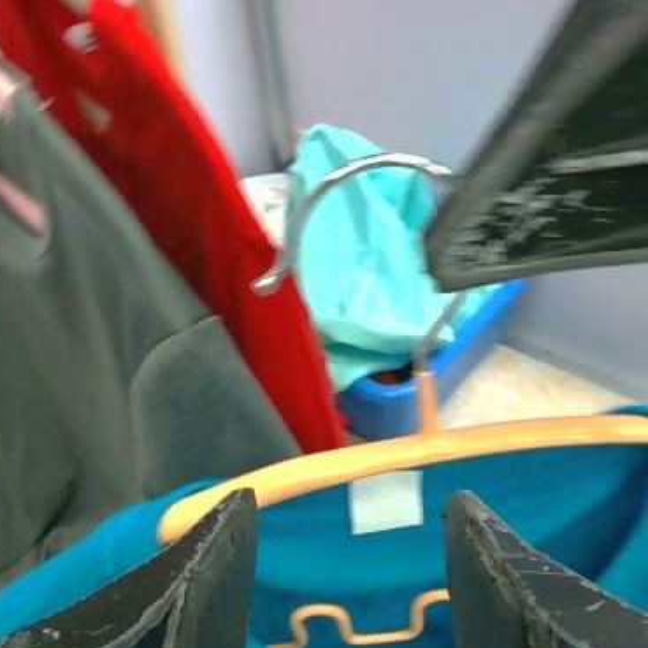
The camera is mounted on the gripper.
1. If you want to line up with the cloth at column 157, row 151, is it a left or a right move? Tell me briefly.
The cloth at column 157, row 151? left.
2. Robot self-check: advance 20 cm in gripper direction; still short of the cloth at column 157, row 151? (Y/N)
Y.
